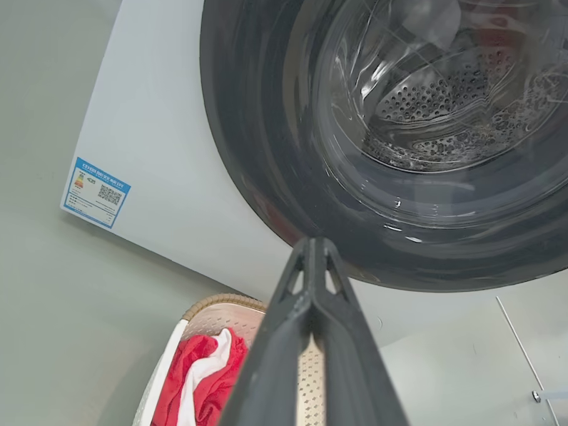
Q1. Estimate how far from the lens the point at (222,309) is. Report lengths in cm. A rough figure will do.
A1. 44 cm.

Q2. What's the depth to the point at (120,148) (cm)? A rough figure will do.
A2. 43 cm.

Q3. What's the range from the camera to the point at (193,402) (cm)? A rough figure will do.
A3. 40 cm.

